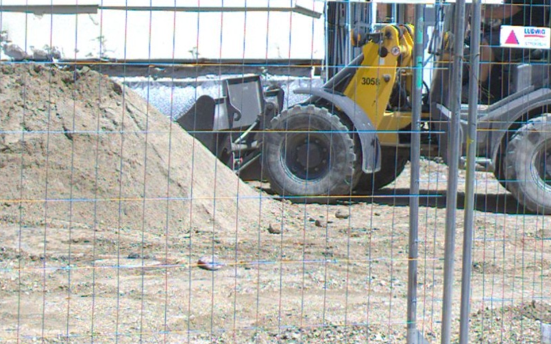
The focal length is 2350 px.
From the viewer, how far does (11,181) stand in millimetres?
19066

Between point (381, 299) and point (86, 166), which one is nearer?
point (381, 299)

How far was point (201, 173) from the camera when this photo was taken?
19343 mm

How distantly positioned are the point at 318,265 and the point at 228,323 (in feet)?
9.76

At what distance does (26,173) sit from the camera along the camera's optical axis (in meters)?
19.1

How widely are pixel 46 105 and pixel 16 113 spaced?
0.27 meters

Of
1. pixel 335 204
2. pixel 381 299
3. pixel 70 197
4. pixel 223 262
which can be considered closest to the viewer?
pixel 381 299

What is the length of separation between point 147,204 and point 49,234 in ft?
4.00

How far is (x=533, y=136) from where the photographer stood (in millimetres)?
21135

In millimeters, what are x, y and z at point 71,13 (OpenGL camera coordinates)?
(-2581, 1997, -29735)

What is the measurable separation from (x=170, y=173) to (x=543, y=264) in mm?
3600

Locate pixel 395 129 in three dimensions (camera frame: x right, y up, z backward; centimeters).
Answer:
(111, 40, -2185)

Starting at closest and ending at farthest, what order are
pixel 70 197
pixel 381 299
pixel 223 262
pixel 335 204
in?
pixel 381 299 < pixel 223 262 < pixel 70 197 < pixel 335 204

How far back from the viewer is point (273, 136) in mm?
22575

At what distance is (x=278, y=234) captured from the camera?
19.0m

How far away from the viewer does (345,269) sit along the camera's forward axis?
625 inches

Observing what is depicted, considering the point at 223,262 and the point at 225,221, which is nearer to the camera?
the point at 223,262

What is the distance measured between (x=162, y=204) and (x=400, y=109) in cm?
387

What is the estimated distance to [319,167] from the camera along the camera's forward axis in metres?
21.6

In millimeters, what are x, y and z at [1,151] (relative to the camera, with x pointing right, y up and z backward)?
(-2251, 168, -19329)

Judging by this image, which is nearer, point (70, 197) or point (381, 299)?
point (381, 299)

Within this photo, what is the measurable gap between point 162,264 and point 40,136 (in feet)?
12.8

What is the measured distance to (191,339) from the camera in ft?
41.7
